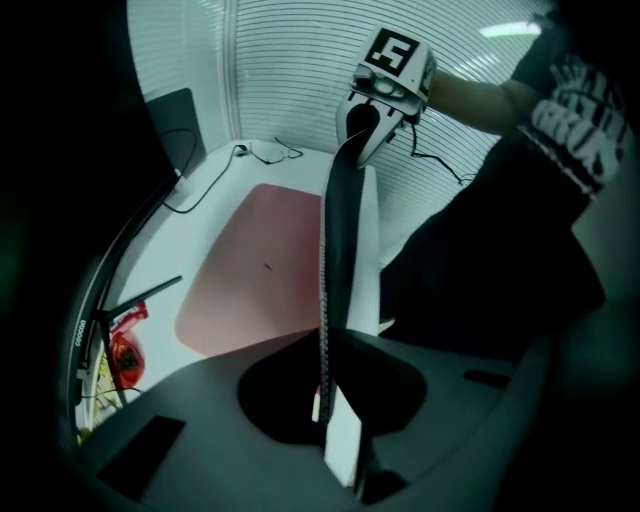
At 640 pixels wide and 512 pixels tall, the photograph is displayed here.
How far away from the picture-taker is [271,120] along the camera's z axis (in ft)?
1.528

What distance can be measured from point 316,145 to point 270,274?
569 mm

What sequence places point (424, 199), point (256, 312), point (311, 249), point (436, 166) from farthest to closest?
point (424, 199)
point (436, 166)
point (311, 249)
point (256, 312)

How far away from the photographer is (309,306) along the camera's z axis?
0.798ft

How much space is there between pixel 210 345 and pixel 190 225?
0.853ft

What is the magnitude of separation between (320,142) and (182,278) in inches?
25.29

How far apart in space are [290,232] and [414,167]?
616mm

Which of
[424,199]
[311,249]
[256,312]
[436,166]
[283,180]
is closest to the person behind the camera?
[256,312]

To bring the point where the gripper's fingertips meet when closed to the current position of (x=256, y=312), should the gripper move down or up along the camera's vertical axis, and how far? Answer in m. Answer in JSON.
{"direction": "down", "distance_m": 0.038}

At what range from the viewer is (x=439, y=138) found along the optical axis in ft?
1.332

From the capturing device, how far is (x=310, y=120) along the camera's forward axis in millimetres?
458

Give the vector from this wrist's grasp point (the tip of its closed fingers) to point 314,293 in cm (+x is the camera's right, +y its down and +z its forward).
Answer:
(-2.1, 1.2, 14.6)

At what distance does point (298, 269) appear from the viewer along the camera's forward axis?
0.273 meters

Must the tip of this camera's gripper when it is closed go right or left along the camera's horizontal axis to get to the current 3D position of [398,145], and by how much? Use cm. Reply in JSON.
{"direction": "right", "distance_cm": 29.4}

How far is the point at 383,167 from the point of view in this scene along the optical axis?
22.59 inches

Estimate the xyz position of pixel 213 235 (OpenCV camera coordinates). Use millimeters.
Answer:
(-227, -42, 276)

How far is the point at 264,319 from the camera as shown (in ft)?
0.722

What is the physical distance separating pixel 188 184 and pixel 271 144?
35.0 centimetres

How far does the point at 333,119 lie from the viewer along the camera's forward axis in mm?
446

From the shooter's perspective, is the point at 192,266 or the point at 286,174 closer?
the point at 192,266

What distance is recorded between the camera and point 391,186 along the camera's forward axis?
640mm

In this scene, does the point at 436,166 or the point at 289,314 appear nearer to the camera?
the point at 289,314

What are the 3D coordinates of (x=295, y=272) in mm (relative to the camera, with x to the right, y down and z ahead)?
(-48, 31, 269)

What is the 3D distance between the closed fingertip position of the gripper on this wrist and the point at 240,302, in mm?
185

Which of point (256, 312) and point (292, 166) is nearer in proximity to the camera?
point (256, 312)

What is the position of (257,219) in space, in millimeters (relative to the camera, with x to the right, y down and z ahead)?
(-142, -80, 313)

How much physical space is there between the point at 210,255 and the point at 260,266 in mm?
107
